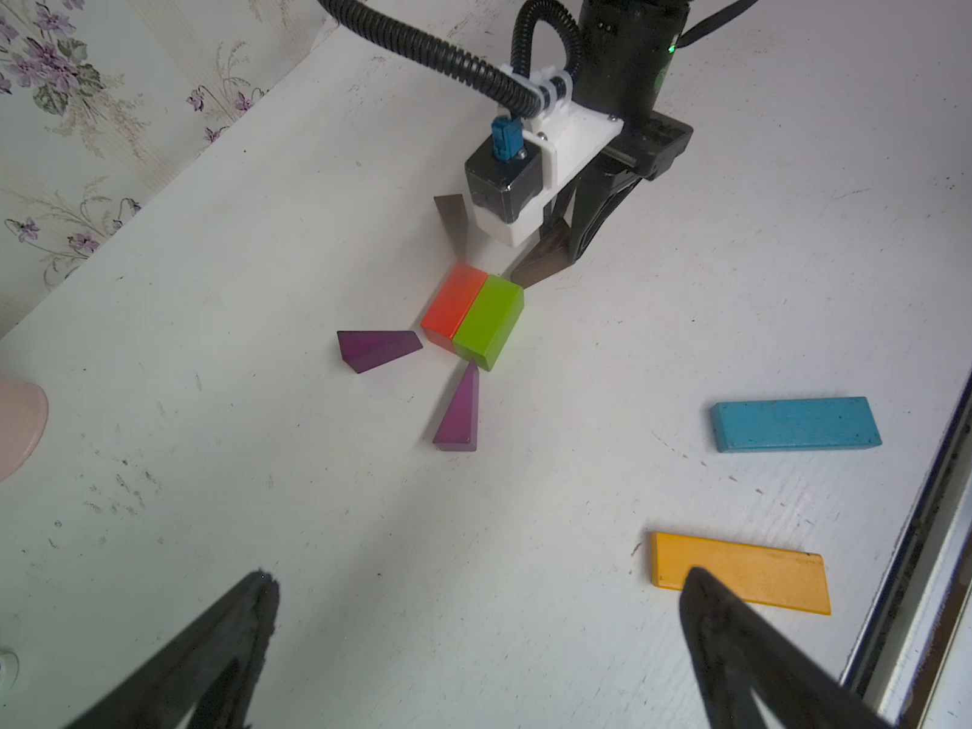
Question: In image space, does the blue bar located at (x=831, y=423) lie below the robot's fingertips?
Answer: no

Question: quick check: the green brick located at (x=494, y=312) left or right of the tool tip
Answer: right

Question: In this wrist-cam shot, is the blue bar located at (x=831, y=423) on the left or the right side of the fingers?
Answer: right

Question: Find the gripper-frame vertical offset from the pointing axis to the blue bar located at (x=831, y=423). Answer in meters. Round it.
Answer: 0.06 m down

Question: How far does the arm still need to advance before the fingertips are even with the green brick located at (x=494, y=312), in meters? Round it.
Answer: 0.23 m

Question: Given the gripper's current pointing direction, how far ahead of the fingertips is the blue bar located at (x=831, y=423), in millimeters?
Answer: 151 mm

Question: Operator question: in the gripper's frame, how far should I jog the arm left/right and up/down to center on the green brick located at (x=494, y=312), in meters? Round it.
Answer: 0.01 m to the right / 0.02 m down

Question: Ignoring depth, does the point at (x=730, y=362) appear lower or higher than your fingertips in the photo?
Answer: higher

